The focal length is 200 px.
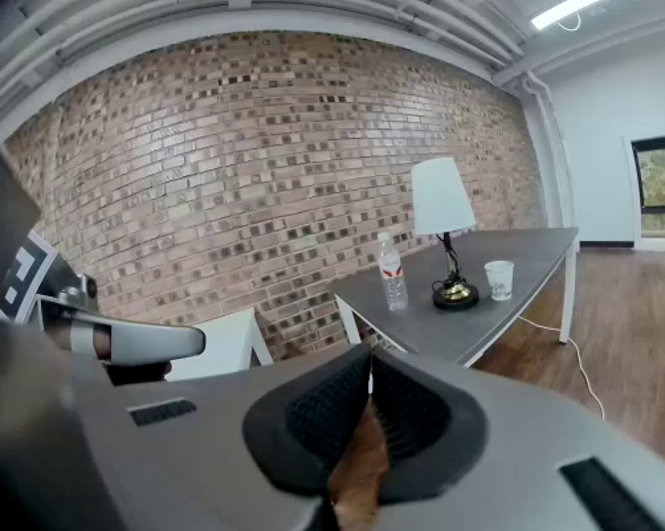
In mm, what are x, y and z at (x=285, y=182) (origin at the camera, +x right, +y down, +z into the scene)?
(-243, -409, 945)

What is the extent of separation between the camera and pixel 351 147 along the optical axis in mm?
1008

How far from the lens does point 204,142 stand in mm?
810

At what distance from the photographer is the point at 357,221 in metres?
1.07

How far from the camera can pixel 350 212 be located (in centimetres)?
105.3

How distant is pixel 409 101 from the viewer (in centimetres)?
106.8

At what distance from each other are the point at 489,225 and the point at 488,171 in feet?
1.70

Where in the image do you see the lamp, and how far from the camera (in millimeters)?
[441, 196], 379 millimeters

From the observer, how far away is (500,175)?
4.625ft

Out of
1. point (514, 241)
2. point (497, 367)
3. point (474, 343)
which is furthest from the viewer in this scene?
point (497, 367)

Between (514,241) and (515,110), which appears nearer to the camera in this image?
(514,241)

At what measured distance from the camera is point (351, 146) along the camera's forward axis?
3.304 feet

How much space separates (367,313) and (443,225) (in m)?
0.35

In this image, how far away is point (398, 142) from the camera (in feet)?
3.54

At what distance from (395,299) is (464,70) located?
2.43 m

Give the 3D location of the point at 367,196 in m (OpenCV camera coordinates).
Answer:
(0.192, -0.389, 1.067)

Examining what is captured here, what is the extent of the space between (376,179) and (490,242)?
74.4cm

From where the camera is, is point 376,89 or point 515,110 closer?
point 376,89
